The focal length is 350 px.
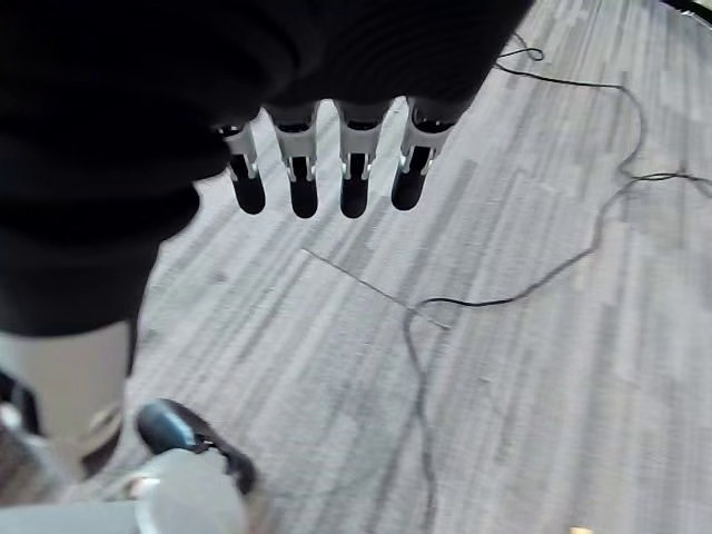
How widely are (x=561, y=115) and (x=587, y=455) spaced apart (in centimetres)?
80.0

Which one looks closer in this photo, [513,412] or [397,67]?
[397,67]

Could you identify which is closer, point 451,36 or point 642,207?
point 451,36

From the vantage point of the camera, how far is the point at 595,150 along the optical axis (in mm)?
854

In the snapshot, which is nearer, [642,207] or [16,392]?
[16,392]

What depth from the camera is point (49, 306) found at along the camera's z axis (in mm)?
126

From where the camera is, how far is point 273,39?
0.069 meters

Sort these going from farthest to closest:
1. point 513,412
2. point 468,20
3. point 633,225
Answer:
point 633,225 > point 513,412 > point 468,20

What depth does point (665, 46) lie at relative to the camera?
111.1 centimetres

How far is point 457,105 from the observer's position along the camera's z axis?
0.093 m

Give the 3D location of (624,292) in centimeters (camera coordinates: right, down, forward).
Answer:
(53.6, 1.0, 67.7)

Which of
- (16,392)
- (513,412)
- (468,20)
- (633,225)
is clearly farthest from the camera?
(633,225)

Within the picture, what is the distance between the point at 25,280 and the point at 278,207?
0.566m

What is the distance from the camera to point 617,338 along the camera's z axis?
626 millimetres

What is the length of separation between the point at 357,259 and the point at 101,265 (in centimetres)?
52.0

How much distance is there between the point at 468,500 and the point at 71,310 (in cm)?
52.4

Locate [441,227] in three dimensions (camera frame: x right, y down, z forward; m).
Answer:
(0.182, -0.117, 0.682)

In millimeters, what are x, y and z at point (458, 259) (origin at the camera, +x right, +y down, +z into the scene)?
(208, -51, 653)

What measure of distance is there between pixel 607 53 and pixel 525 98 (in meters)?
0.403

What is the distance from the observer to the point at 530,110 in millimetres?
875

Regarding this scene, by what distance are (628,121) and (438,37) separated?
117.2 centimetres

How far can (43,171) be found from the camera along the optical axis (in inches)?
3.31

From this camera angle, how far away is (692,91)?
1.026m
